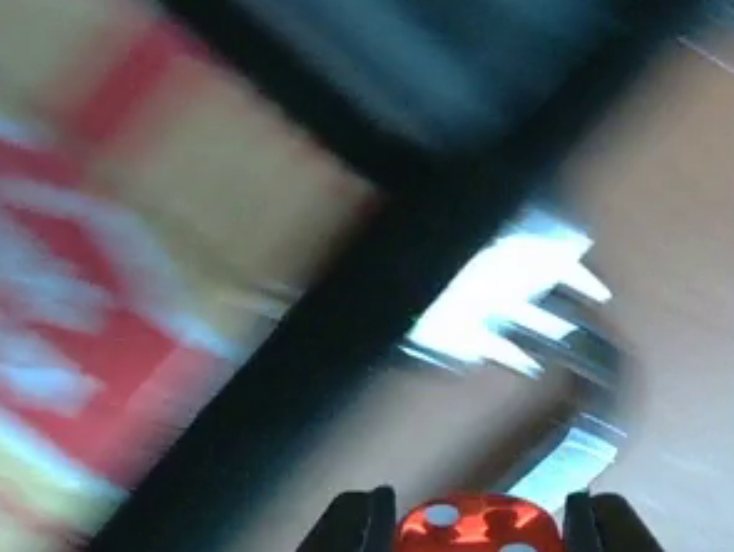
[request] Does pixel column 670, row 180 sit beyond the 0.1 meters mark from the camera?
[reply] yes
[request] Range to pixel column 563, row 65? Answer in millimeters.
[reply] It's 127 millimeters away.
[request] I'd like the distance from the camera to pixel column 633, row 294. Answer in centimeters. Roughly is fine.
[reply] It's 16 centimeters away.
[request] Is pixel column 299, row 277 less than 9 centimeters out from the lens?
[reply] no
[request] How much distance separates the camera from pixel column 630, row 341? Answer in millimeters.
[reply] 165 millimeters, roughly.
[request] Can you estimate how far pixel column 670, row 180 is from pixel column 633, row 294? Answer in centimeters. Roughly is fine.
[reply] About 2 centimeters apart.
